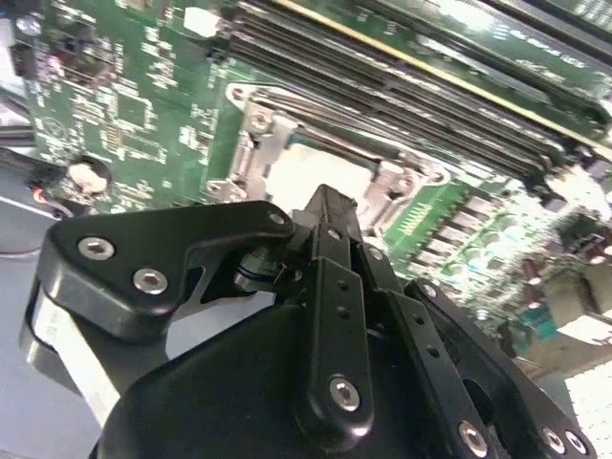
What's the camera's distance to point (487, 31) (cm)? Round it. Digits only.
13

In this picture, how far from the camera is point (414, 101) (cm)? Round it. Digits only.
15

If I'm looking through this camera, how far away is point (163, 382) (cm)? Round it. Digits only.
6

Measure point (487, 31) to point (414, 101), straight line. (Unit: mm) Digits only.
33

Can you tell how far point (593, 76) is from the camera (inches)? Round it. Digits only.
5

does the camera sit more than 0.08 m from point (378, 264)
Yes.

